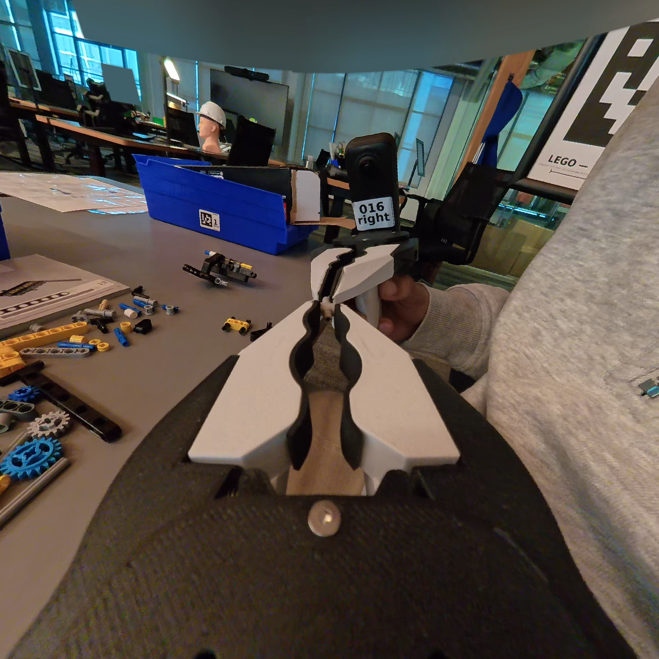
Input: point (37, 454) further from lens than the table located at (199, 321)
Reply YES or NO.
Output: NO
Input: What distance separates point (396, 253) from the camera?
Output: 0.20 m
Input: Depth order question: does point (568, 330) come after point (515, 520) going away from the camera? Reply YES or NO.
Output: YES
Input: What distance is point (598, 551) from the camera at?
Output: 0.09 m
